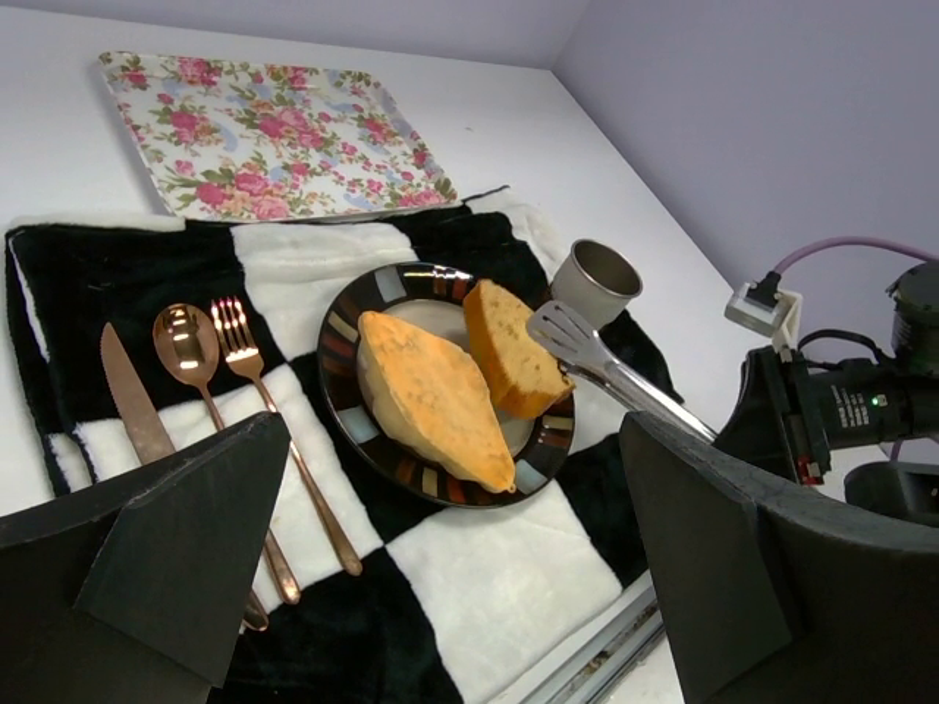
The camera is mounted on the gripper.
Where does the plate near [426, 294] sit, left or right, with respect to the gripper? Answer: left
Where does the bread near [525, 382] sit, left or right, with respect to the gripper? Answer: right
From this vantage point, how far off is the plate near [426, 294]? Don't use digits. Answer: four hundred ninety-nine millimetres
